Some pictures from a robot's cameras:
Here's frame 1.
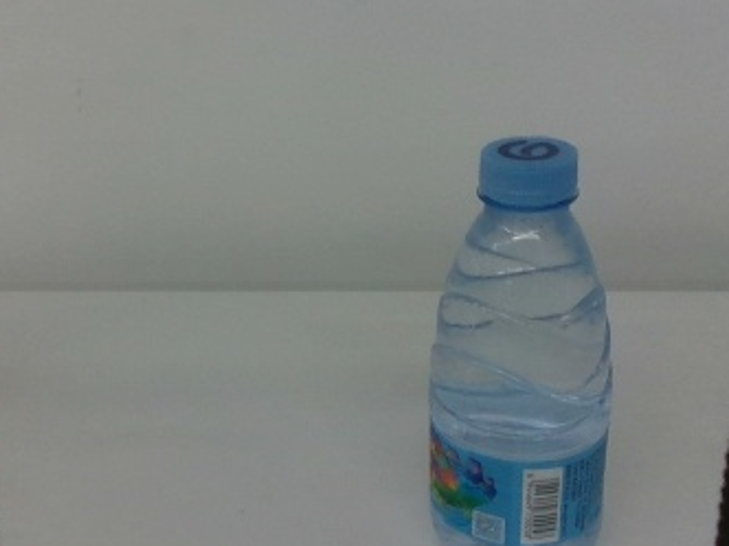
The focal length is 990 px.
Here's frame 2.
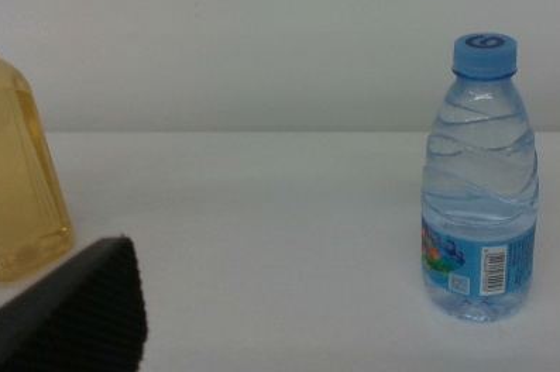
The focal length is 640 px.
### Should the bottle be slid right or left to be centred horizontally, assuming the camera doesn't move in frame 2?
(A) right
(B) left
B

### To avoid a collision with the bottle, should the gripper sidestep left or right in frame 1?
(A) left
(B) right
A

